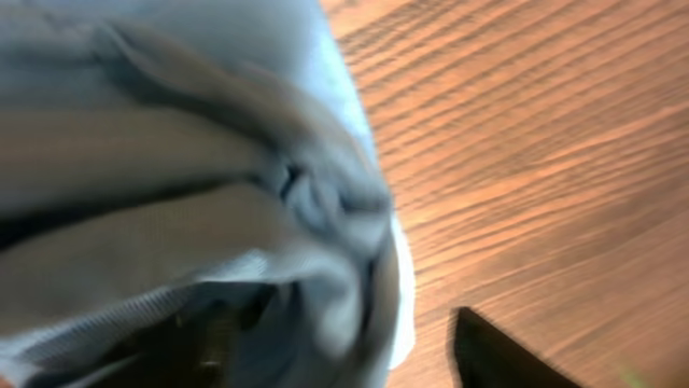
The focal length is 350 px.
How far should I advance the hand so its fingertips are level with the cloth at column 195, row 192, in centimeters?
5.1 cm
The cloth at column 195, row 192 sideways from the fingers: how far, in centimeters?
5.8 cm left
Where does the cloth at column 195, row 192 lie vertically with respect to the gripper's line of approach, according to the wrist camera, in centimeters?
1.4 cm up
